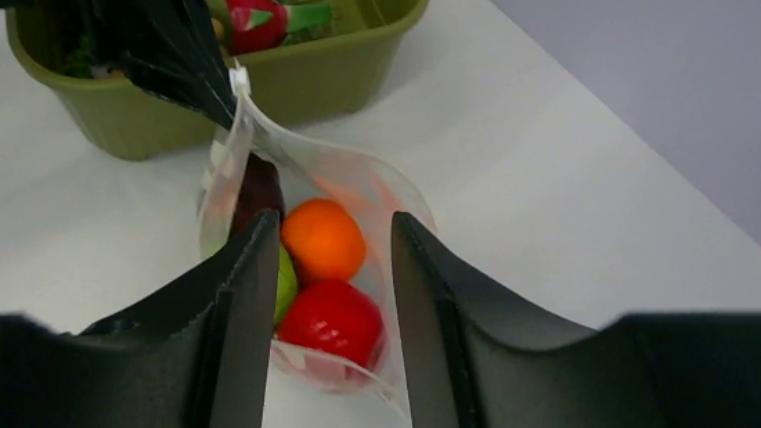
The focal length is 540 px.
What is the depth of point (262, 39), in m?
0.578
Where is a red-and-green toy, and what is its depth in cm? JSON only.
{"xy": [253, 13], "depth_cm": 56.2}
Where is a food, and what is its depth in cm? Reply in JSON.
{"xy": [324, 241], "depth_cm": 43.1}
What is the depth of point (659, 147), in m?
0.664
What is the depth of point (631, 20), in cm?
61.5
